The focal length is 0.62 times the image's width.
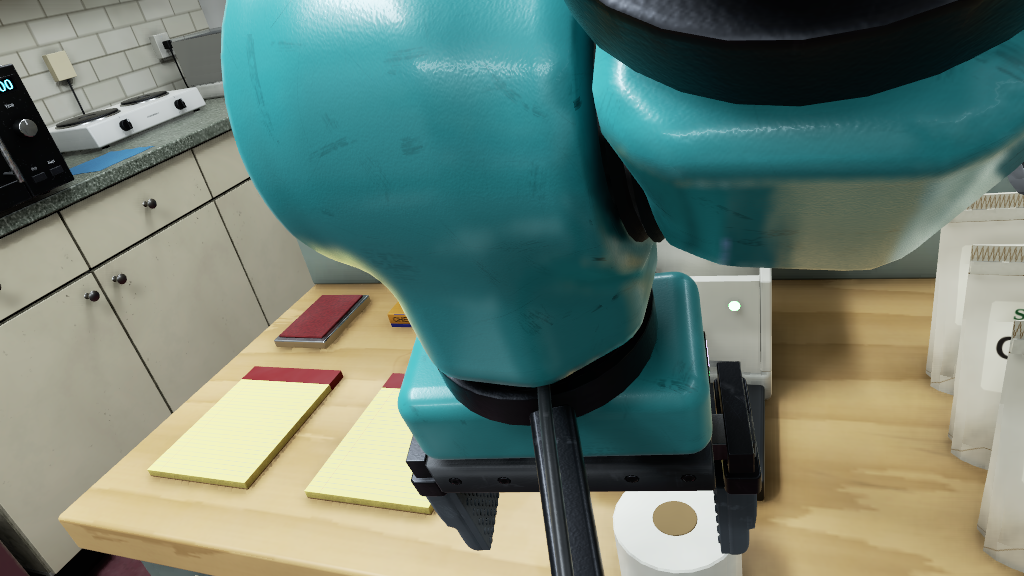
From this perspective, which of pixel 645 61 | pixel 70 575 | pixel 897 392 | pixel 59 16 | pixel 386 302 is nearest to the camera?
pixel 645 61

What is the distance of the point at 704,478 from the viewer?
20.4cm

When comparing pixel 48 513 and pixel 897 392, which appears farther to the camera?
pixel 48 513

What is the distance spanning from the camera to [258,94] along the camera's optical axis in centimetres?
12.1

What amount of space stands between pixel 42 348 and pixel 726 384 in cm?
175.4

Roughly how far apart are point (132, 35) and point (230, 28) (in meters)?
2.81

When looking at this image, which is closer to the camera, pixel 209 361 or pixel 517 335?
pixel 517 335

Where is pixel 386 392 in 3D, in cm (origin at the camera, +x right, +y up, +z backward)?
(-11.6, -9.7, -60.0)

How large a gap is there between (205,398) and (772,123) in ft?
2.30

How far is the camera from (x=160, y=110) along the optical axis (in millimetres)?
2122

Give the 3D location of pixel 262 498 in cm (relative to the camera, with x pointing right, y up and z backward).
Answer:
(-20.0, -16.9, -51.9)

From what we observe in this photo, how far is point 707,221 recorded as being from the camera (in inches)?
3.64

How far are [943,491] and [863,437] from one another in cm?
5.9

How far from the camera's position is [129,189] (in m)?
1.73

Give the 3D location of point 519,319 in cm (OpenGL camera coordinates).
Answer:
(0.2, -0.7, -14.6)

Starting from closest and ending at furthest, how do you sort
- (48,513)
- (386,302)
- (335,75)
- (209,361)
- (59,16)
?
(335,75)
(386,302)
(48,513)
(209,361)
(59,16)

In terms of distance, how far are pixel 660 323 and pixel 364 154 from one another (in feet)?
0.37

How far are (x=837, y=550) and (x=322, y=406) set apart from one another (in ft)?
1.44

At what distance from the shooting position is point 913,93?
2.47 inches

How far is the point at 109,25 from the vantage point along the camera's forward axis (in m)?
2.33

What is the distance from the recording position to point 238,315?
2.08 meters

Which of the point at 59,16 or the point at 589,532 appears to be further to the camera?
the point at 59,16

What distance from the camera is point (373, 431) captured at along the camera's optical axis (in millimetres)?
553
